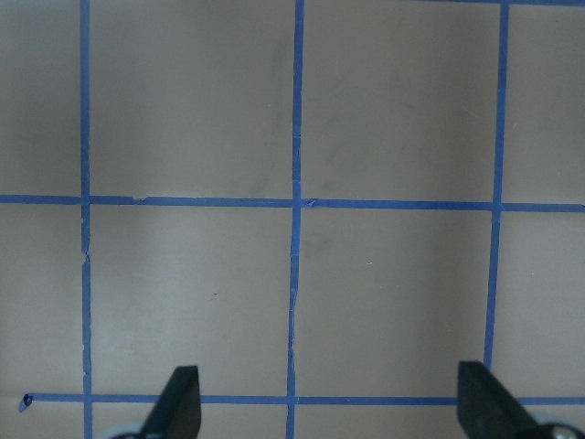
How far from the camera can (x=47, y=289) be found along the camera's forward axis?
496 millimetres

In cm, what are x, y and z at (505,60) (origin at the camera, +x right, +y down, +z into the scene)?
(24.2, -18.4, 48.6)

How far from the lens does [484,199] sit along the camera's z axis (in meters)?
0.499

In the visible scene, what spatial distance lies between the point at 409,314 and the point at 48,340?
42.9 centimetres

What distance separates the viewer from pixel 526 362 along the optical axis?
516 millimetres

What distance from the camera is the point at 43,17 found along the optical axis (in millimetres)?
472

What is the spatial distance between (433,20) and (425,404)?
45.3cm

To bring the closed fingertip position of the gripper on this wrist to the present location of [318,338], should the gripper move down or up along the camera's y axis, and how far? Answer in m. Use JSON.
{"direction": "down", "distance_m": 0.083}

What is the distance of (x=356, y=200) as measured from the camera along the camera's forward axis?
49.6cm

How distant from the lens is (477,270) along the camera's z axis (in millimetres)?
505

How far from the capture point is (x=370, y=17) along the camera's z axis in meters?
0.479

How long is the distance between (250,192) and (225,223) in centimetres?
4.7

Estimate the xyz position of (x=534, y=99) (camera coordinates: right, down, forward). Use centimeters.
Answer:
(27.8, -14.1, 49.0)

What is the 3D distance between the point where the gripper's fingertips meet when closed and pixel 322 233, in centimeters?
34.1

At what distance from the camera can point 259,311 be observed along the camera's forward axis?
0.504 metres

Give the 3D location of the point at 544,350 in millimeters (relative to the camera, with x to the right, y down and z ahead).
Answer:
(305, 158, 515)

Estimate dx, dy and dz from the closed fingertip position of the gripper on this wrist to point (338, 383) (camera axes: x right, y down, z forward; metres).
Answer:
(0.042, 0.139, 0.353)

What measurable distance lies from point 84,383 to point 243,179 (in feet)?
1.016

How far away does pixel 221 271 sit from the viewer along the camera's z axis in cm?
49.9

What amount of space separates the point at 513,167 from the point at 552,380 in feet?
0.871

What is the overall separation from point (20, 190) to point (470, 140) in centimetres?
52.3

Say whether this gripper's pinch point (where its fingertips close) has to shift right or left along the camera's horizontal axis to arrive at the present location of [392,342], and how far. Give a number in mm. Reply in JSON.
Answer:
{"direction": "right", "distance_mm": 106}
